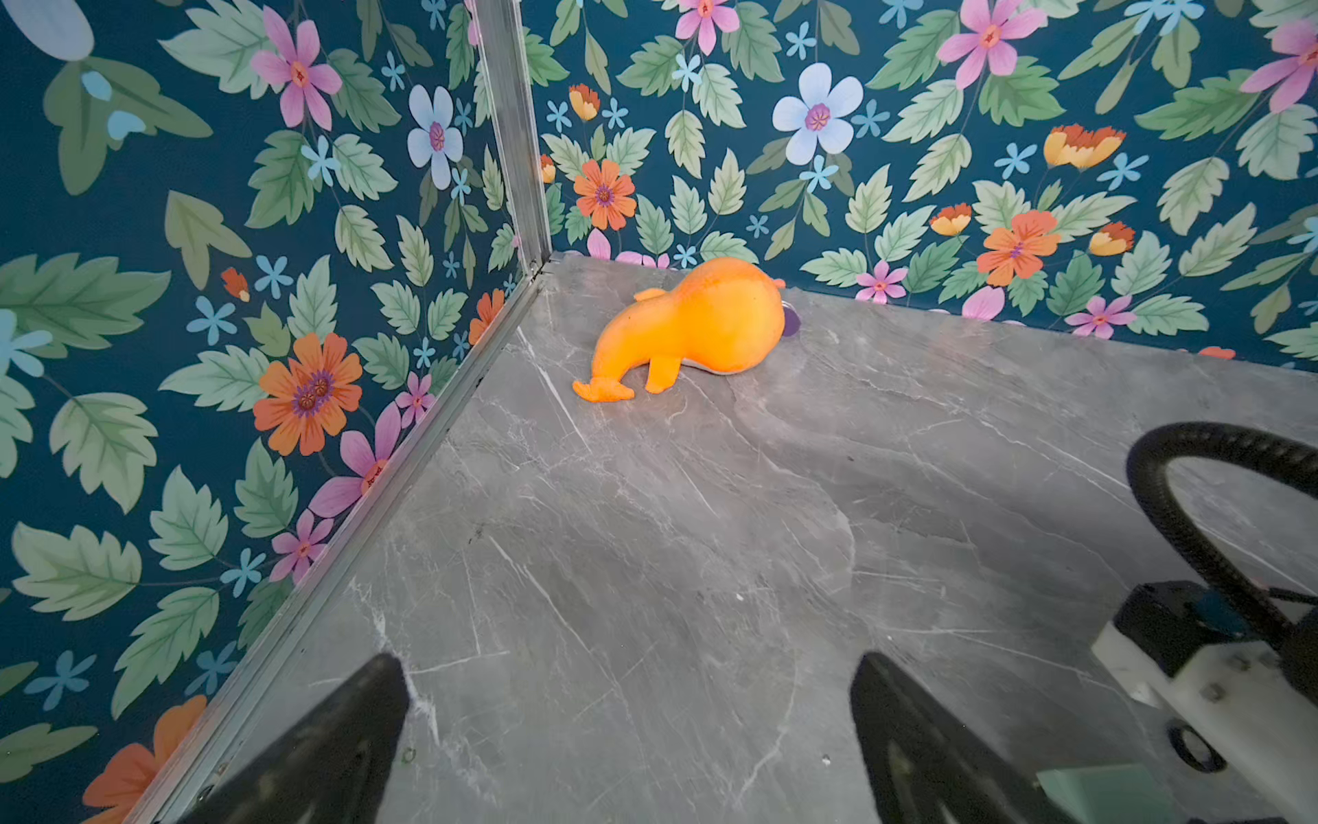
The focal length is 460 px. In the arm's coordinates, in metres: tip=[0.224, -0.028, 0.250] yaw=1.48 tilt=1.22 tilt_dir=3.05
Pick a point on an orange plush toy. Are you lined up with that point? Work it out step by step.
Orange plush toy: pixel (711, 324)
Spot straight below the gripper: (634, 806)
Gap right in the image ≈ 0.073 m
Gap up in the image ≈ 0.335 m
Image right, in the arm's axes = (cos(yaw), sin(yaw)) = (cos(1.48), sin(1.48)) = (0.091, 0.996)
Image up, in the arm's axes = (-sin(yaw), cos(yaw)) = (-0.996, 0.091)
Move = gap right · image right + gap up · image up = 0.073 · (0.091, 0.996) + 0.335 · (-0.996, 0.091) = (-0.327, 0.103) m
Goal = tip + move = (0.224, -0.028) + (-0.327, 0.103) = (-0.103, 0.075) m
Distance to move = √((-0.327)² + 0.103²) = 0.343 m
Lined up (within 0.02 m)? 0.343 ≥ 0.02, so no
